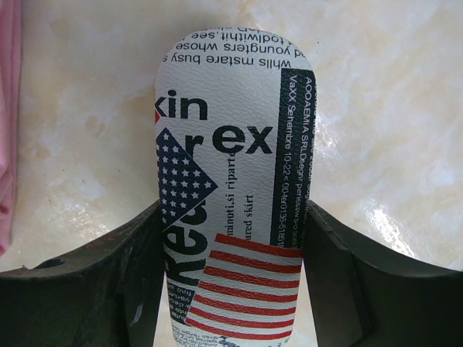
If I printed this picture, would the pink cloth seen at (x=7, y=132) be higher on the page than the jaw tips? Yes.
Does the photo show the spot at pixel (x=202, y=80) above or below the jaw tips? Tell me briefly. The spot at pixel (x=202, y=80) appears above the jaw tips in the photo.
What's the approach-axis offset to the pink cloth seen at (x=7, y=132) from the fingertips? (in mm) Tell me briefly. That'd be 5 millimeters.
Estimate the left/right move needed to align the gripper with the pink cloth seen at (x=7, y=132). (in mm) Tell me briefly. It's 91 millimeters left.
